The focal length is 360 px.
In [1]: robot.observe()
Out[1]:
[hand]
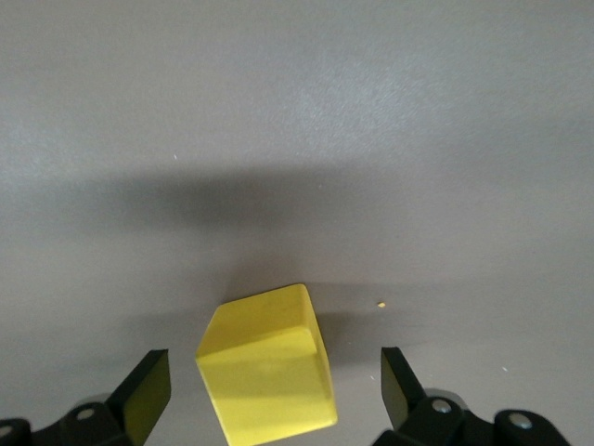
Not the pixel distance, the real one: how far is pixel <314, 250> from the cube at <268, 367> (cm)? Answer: The Euclidean distance from pixel <314, 250> to the cube at <268, 367> measures 6.4 centimetres.
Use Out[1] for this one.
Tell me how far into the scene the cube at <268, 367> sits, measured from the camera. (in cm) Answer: From the lens, the cube at <268, 367> is about 14.5 centimetres away.
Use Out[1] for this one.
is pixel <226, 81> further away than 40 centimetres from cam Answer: No.
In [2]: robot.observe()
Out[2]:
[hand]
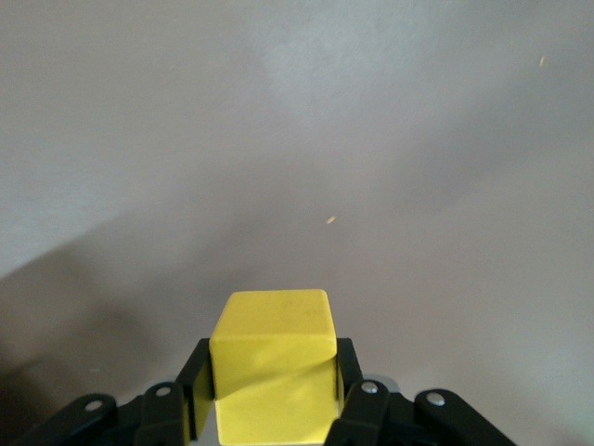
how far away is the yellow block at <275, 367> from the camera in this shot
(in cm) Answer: The yellow block at <275, 367> lies at roughly 13.7 centimetres from the camera.
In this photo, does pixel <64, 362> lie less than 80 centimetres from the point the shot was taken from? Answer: Yes.
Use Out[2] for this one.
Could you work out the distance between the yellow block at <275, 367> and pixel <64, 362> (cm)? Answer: The distance of the yellow block at <275, 367> from pixel <64, 362> is about 37.0 centimetres.
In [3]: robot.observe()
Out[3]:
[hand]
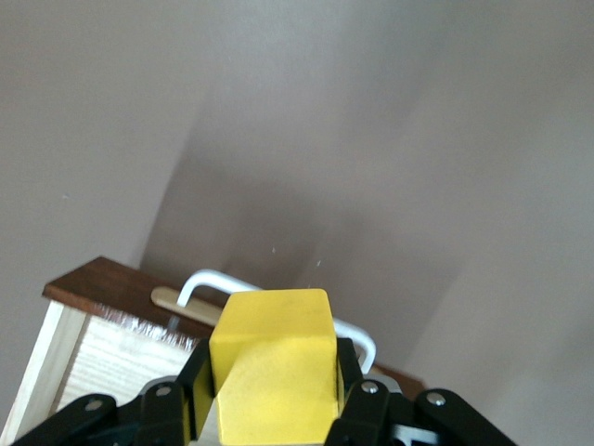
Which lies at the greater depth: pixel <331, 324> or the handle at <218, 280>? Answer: Out of pixel <331, 324> and the handle at <218, 280>, the one further from the camera is the handle at <218, 280>.
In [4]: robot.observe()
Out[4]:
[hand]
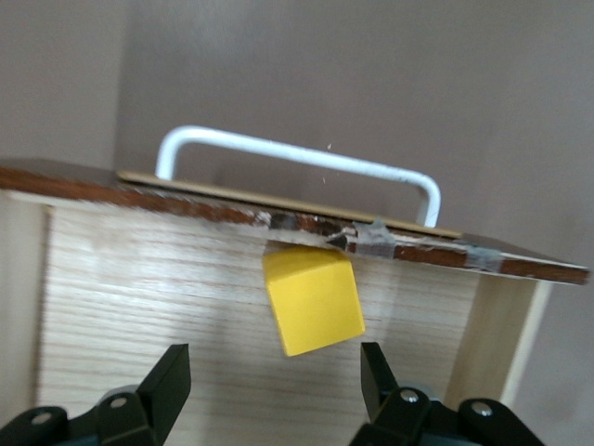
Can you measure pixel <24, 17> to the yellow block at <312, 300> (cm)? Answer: A string stretched from pixel <24, 17> to the yellow block at <312, 300> would measure 31.6 centimetres.
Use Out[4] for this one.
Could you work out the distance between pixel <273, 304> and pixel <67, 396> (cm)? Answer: Straight-line distance, pixel <273, 304> to pixel <67, 396>: 17.1 centimetres.
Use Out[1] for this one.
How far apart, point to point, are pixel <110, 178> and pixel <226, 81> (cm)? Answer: distance from pixel <110, 178> to pixel <226, 81> is roughly 7.5 centimetres
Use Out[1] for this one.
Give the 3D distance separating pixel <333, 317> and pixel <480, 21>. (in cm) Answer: Measured in 3D, the distance from pixel <333, 317> to pixel <480, 21> is 16.1 centimetres.
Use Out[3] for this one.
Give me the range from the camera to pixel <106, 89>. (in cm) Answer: From where the picture was taken, pixel <106, 89> is about 36.6 centimetres away.
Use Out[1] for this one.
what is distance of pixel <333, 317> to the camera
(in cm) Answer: The camera is separated from pixel <333, 317> by 19.4 centimetres.
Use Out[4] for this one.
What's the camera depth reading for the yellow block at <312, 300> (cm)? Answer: The distance between the camera and the yellow block at <312, 300> comes out to 18.9 centimetres.
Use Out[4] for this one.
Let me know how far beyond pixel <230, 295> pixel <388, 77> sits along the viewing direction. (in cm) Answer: The depth of pixel <388, 77> exceeds that of pixel <230, 295> by 8.9 centimetres.
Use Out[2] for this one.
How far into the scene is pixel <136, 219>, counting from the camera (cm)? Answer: As far as I can tell, pixel <136, 219> is 35.4 centimetres from the camera.
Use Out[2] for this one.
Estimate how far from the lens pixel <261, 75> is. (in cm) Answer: In camera coordinates, pixel <261, 75> has a depth of 32.3 centimetres.
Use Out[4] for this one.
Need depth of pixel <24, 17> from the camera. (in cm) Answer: The scene depth at pixel <24, 17> is 28.1 centimetres.
